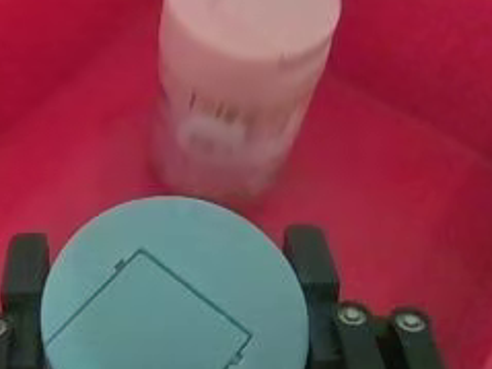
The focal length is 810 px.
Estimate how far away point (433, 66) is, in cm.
28.3
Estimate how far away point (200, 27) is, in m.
0.219
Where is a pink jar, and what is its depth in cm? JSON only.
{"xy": [252, 7], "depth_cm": 22.4}
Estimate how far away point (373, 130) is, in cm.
29.6
